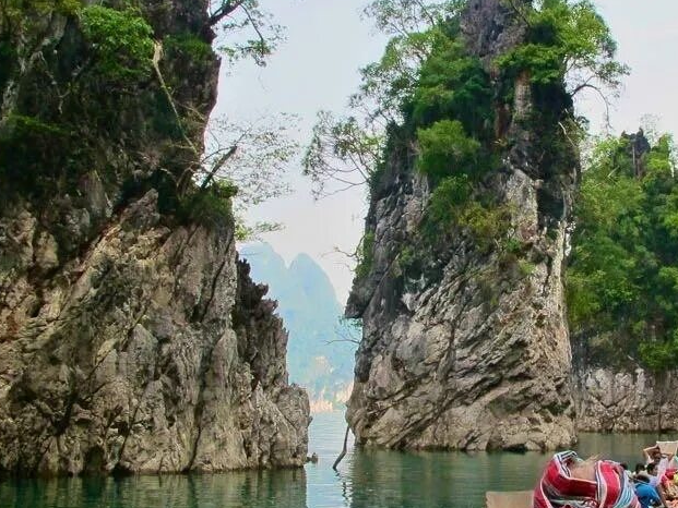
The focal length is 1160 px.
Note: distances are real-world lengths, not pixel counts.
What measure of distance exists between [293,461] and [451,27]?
91.3 feet

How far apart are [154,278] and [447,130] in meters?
22.2

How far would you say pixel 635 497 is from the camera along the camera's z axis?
10.6ft

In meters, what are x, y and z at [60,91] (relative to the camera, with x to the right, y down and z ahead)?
(-6.96, -4.10, 30.20)

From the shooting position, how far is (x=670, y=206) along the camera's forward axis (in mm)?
68185

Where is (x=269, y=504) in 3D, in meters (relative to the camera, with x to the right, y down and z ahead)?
(-1.37, 4.98, 23.22)

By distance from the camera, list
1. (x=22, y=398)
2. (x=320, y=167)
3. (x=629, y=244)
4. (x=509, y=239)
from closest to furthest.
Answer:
(x=22, y=398) → (x=509, y=239) → (x=320, y=167) → (x=629, y=244)

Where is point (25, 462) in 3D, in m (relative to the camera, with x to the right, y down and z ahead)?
(-7.04, 4.74, 27.01)

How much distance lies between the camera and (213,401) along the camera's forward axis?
30.8 metres

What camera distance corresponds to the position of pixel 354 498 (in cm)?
2548

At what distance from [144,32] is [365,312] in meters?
28.4

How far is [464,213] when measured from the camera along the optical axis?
48394 millimetres

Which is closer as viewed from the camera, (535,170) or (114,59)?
(114,59)

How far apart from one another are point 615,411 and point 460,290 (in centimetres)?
2271

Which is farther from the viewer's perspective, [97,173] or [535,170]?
[535,170]

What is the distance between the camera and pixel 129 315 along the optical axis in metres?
28.4

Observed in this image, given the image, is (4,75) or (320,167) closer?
(4,75)

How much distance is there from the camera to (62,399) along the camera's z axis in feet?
89.6

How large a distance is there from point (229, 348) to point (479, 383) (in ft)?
62.1

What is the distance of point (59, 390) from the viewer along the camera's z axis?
27207 millimetres

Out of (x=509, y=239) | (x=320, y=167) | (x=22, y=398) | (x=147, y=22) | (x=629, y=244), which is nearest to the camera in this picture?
(x=22, y=398)

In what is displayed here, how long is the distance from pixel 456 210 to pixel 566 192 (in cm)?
498

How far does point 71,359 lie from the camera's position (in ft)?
89.9
